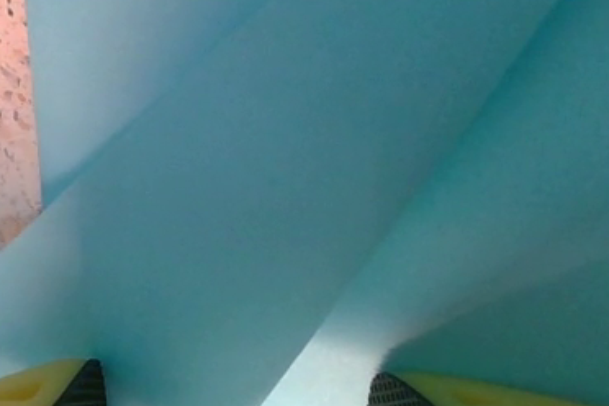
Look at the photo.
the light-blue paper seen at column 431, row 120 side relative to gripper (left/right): right
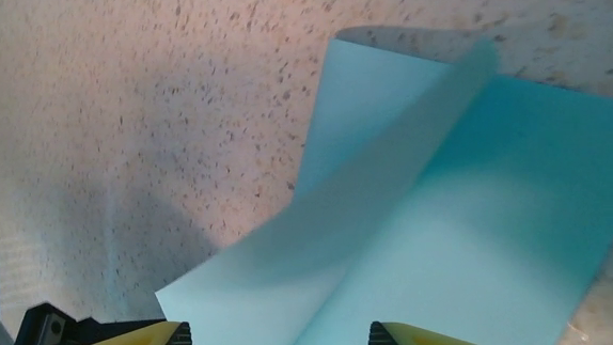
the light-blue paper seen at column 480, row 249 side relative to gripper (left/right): right
